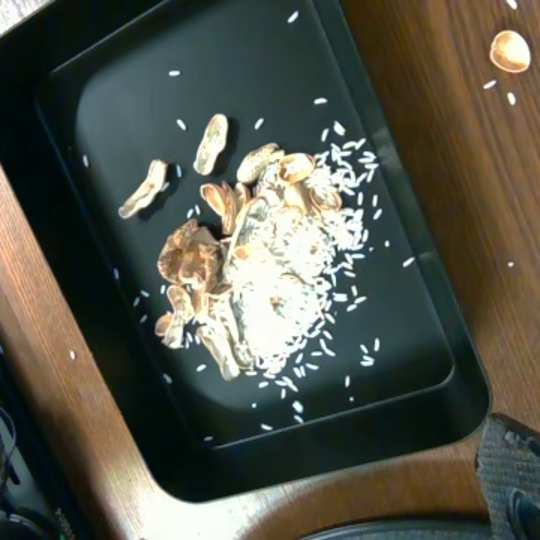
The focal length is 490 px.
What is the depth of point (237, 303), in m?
0.274
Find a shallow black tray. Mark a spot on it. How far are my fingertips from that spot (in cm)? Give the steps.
Where the fingertips would meet: at (240, 443), depth ≈ 9.5 cm
Shallow black tray: at (75, 95), depth ≈ 27.8 cm
Forward = object depth - fingertip depth = 27.8 - 9.5 = 18.3 cm
Right of the fingertips ≈ -9.7 cm
Down from the fingertips ≈ -13.5 cm
Straight-line distance = √(forward² + right² + down²) = √(18.3² + (-9.7)² + (-13.5)²) = 24.7 cm
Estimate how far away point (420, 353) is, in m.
0.265
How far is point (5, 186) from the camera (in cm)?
30.5
